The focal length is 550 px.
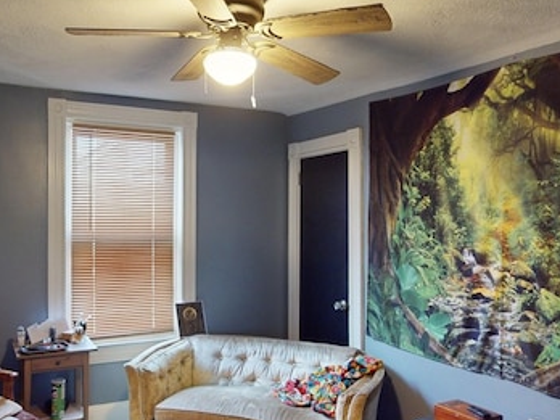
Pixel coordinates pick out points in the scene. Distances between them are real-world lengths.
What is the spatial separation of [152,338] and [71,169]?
1.31 meters

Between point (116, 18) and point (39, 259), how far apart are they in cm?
186

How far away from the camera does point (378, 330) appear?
3512 mm

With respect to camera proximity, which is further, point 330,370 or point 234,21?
point 330,370

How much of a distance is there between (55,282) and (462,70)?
2.78 metres

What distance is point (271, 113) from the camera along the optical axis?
4.32 metres

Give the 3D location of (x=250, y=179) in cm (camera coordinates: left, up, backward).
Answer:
(24, 24, -424)

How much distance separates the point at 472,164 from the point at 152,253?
2.22 metres

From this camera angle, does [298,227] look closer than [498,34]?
No

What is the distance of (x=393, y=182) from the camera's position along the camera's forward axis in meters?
3.43

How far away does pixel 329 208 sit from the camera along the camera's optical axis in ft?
13.1

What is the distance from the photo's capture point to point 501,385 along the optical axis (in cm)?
281

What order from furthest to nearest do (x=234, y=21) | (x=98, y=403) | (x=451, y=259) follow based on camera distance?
1. (x=98, y=403)
2. (x=451, y=259)
3. (x=234, y=21)

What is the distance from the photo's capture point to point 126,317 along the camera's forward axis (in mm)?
3790

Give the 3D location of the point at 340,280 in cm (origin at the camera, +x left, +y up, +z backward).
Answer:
(-42, -50, -388)

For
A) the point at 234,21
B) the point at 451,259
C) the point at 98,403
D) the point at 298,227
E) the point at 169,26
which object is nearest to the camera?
the point at 234,21

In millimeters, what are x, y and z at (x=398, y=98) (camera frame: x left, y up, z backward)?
(-710, 672, -3406)

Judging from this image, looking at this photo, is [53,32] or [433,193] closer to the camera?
[53,32]

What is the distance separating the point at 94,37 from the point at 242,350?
2092mm

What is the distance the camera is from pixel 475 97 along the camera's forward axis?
296cm

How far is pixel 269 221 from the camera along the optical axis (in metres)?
4.33

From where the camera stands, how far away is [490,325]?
2845 millimetres

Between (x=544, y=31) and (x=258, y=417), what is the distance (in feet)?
7.63
